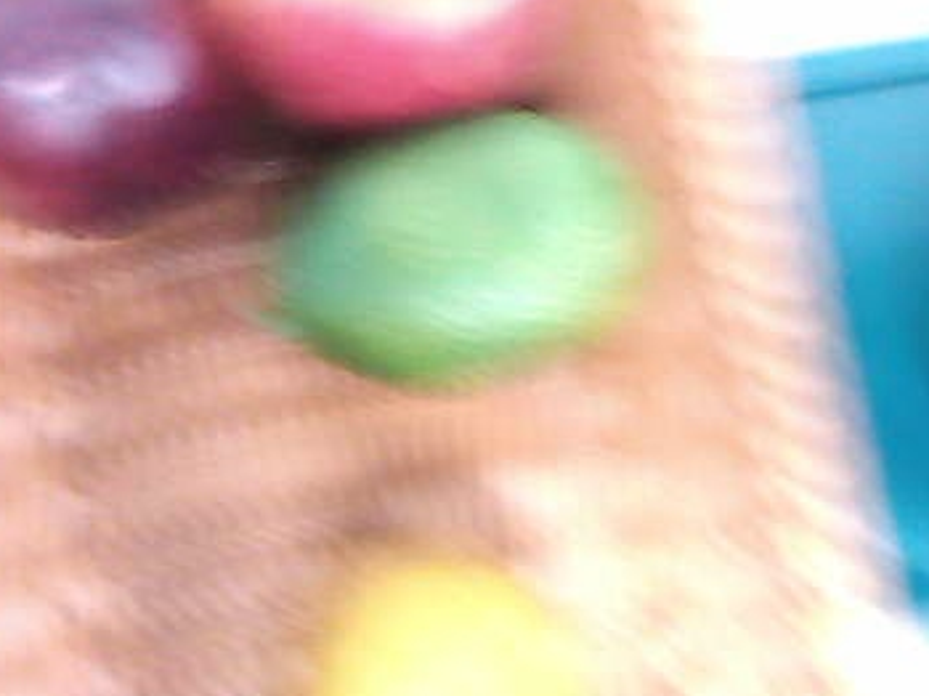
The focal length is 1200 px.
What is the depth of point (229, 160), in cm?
29.0
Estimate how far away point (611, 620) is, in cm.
30.5
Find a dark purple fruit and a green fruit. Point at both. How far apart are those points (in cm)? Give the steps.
Dark purple fruit: at (83, 86), depth ≈ 24.4 cm
Green fruit: at (473, 248), depth ≈ 25.8 cm
Difference across the image ≈ 8.2 cm
Depth difference = 25.8 − 24.4 = 1.4 cm
Total distance = √(difference across the image² + depth difference²) = √(8.2² + 1.4²) = 8.3 cm
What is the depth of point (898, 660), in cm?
32.8
